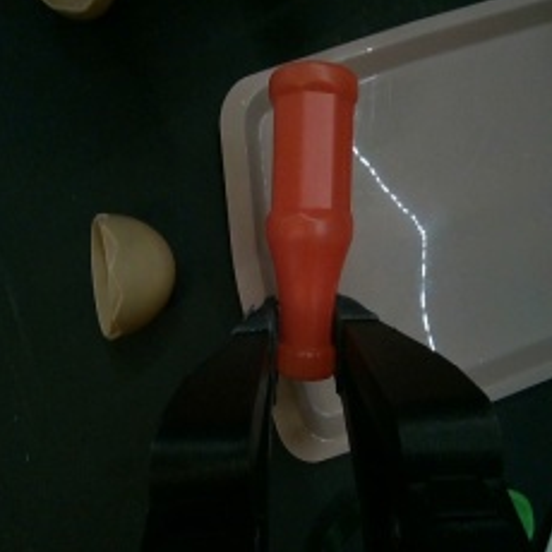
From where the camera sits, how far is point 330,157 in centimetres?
11.9

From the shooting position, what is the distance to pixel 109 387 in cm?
19.3

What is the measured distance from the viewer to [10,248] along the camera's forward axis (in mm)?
199

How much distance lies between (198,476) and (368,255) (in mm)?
147

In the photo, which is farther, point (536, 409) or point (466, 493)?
point (536, 409)

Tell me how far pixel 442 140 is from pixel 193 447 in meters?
0.189

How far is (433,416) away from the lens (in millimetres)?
72

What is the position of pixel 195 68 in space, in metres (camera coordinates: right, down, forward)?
(-0.045, -0.087, 0.208)

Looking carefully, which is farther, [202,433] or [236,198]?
[236,198]

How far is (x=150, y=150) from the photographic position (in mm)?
204

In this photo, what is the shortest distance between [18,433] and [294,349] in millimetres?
156

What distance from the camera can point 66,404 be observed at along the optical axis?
0.630 feet

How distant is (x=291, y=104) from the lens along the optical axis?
0.119 metres

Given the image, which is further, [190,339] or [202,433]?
[190,339]

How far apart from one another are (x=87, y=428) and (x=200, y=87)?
5.76 inches

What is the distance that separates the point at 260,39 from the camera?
21.0cm

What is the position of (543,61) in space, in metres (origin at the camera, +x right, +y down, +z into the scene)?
(0.153, -0.092, 0.208)

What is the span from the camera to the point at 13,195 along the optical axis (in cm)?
20.1

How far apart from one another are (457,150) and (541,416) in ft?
0.376

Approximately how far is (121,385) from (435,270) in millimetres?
170

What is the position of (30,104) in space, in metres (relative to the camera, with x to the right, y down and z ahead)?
(-0.134, -0.070, 0.206)
